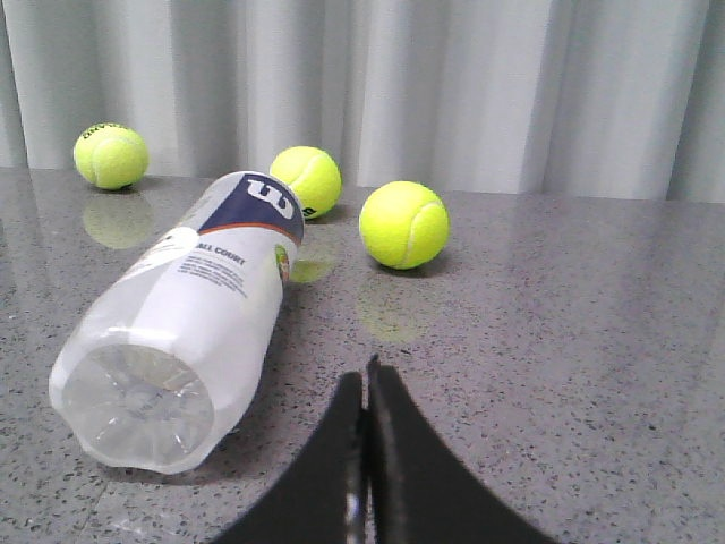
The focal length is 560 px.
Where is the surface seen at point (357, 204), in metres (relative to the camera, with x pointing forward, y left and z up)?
(0.579, 0.002, 0.056)

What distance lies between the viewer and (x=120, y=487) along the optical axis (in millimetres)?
216

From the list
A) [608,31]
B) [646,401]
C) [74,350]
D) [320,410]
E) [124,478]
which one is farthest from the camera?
[608,31]

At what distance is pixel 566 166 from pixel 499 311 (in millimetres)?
373

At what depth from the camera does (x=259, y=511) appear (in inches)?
2.67

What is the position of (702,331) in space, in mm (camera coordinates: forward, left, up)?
(363, -222, -47)

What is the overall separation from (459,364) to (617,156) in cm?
46.1

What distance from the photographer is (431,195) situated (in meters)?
0.41

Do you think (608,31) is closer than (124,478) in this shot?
No

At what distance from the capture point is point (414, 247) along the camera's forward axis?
0.40 metres

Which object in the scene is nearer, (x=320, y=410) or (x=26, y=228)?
(x=320, y=410)

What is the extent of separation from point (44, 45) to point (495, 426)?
0.60 m

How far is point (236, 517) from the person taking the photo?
0.676ft

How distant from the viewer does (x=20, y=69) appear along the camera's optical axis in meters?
0.60

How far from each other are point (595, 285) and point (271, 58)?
40.3 centimetres

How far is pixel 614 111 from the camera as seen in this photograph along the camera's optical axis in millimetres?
638

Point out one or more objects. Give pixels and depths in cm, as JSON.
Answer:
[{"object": "tennis can", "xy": [187, 329], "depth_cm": 20.4}]

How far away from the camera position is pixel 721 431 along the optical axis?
0.27 m
